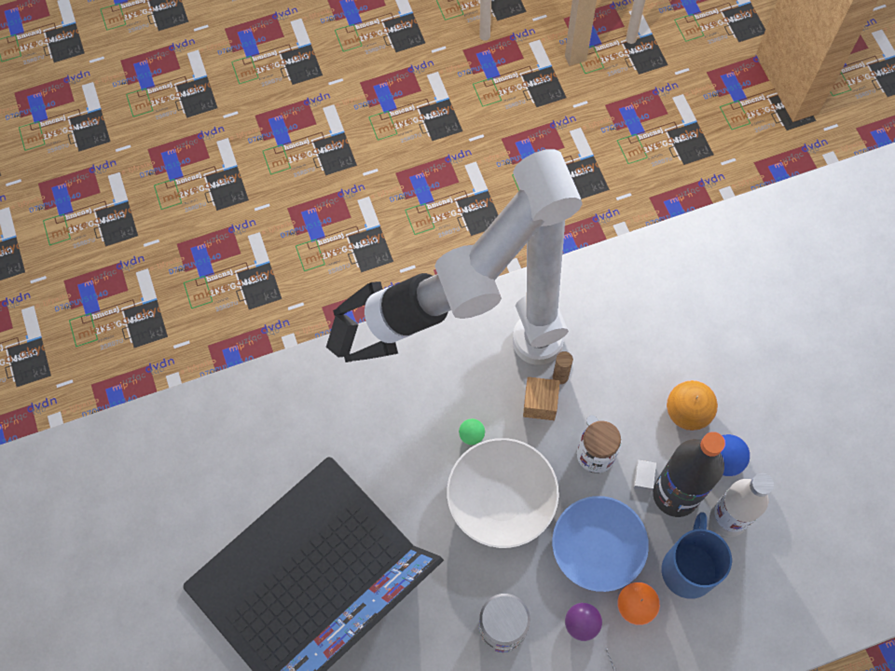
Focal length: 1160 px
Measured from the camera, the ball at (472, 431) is 1.86 m away.
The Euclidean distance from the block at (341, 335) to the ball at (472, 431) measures 0.33 m.
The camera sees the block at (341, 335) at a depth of 1.63 m.
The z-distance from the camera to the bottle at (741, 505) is 1.69 m.
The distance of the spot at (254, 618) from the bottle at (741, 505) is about 0.76 m.
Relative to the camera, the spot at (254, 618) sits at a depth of 1.79 m.
